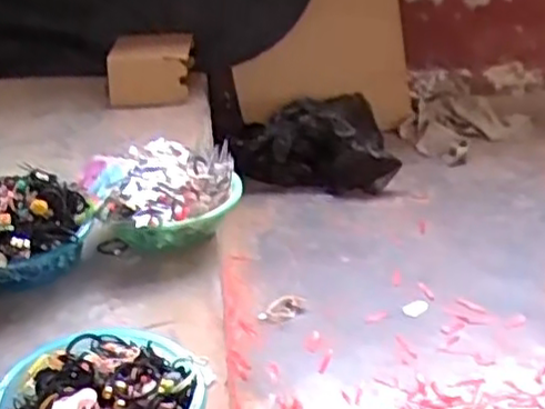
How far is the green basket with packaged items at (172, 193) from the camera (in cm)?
118.9
